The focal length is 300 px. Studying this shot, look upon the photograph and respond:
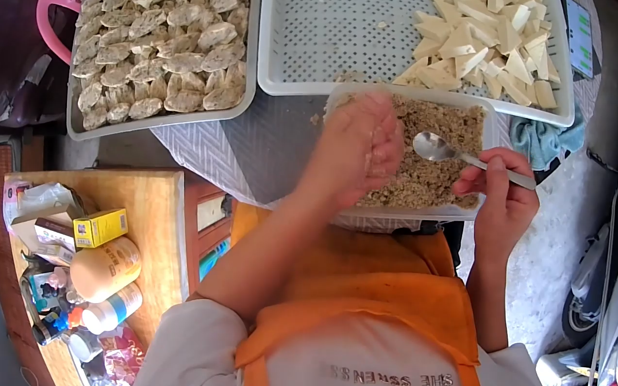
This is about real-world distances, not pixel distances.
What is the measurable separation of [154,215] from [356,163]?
49.2 cm

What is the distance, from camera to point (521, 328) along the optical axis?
3.622 feet

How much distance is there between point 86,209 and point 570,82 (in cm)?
91.7

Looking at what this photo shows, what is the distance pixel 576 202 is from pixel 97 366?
1.98 m

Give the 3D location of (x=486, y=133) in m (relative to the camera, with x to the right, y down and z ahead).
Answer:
(0.211, -0.076, 0.308)

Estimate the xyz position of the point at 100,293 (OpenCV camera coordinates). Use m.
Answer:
(-0.405, 0.183, 0.448)

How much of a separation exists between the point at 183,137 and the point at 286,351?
1.073 ft

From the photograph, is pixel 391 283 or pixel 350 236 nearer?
pixel 391 283

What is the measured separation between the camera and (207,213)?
0.82 metres

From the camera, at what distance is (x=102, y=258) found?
457 millimetres

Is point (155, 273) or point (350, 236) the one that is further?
point (155, 273)

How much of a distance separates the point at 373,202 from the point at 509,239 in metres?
0.16

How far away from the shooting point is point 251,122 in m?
0.40

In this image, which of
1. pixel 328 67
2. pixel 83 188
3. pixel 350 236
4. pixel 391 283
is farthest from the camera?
pixel 83 188

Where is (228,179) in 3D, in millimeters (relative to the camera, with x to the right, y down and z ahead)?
(-112, -20, 409)

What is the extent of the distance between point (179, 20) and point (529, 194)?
45.4 cm

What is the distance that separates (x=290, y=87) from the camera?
0.35m

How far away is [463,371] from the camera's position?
0.619ft

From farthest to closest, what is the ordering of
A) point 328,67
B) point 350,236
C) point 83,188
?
point 83,188 → point 350,236 → point 328,67

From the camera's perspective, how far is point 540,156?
1.171ft

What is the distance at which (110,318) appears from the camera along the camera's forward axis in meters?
0.47

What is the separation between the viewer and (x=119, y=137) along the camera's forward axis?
1.20 metres
